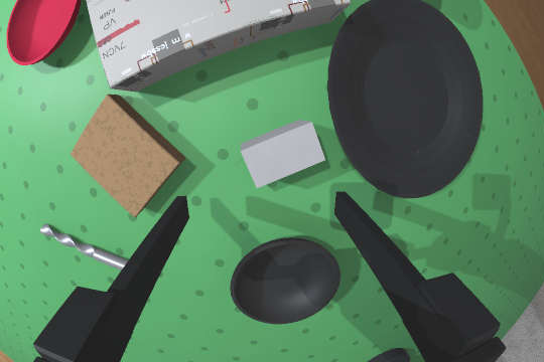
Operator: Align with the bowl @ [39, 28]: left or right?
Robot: left
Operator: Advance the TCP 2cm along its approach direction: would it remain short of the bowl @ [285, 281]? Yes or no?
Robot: yes
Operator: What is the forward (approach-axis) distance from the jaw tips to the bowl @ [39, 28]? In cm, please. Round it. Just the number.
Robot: 3
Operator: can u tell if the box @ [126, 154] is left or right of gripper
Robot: left
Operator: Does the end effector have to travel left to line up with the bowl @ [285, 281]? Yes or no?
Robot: no
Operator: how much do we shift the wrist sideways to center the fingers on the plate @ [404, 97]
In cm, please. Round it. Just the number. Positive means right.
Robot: 12
